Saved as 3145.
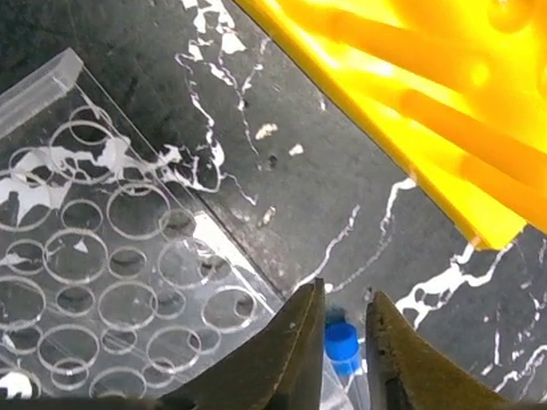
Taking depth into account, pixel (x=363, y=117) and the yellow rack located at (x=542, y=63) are 6 centimetres apart.
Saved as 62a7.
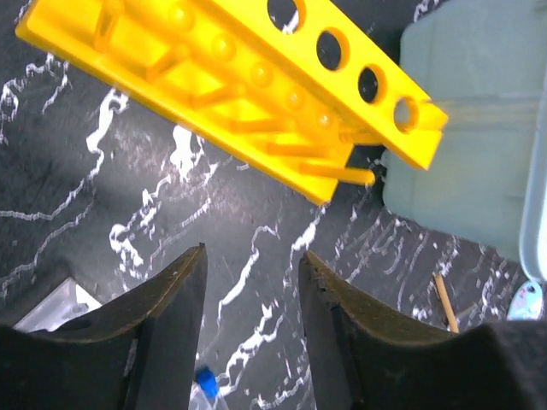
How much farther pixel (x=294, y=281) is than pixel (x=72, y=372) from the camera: 27 centimetres.
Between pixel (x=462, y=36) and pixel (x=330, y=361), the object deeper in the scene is pixel (x=462, y=36).
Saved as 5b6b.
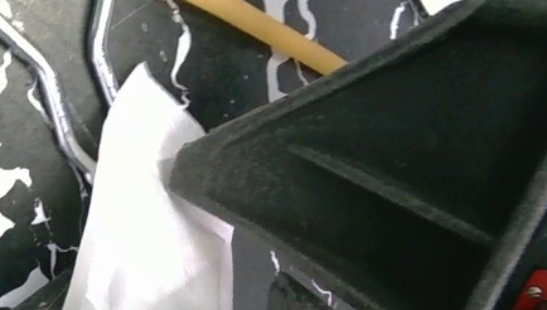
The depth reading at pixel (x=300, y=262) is 12 centimetres.
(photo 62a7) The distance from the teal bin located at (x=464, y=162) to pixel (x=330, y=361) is 22 centimetres.
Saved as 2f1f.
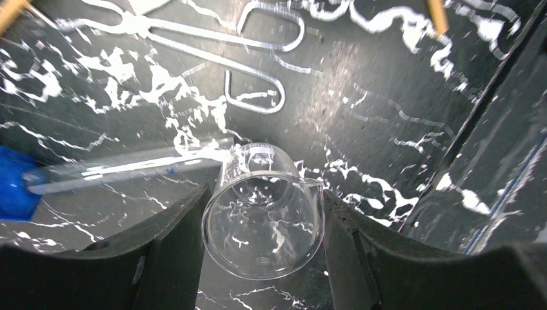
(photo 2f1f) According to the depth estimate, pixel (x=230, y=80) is 21 centimetres from the camera.
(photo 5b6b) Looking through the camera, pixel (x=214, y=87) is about 16 centimetres away.
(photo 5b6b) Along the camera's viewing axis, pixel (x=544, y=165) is 9 centimetres out.
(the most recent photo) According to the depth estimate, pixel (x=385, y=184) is 24 centimetres from the camera.
